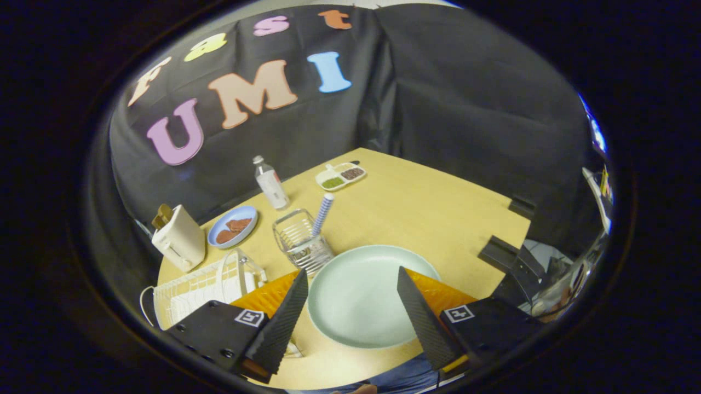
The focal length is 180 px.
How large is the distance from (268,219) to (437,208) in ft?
1.583

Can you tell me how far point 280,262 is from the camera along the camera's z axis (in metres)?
0.355

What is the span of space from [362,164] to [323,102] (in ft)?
1.412

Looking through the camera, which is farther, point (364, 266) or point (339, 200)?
point (339, 200)

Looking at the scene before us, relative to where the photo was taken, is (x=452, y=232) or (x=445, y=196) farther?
(x=445, y=196)

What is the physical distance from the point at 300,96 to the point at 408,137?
69.3cm

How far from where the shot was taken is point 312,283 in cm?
26.3

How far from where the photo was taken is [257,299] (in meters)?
0.085

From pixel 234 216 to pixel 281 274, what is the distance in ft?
1.234

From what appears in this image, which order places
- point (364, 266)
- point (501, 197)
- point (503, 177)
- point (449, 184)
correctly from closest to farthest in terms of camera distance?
1. point (364, 266)
2. point (501, 197)
3. point (449, 184)
4. point (503, 177)

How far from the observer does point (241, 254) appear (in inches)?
11.21

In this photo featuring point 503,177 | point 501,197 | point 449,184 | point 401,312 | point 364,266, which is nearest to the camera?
point 401,312

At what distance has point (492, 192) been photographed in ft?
1.300

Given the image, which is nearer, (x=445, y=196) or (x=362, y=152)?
(x=445, y=196)

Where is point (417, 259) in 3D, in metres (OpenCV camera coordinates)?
(0.106, 0.107, 0.279)

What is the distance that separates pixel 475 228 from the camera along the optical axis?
1.046 ft

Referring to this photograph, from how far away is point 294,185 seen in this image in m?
0.669

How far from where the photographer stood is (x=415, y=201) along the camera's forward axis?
445mm

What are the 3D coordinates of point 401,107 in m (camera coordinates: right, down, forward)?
(0.283, -0.677, 0.914)

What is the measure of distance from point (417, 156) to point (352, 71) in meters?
0.706

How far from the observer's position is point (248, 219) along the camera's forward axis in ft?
1.634

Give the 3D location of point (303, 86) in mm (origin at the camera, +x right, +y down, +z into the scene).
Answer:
(-242, -641, 641)

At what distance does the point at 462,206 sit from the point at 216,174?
95.8cm
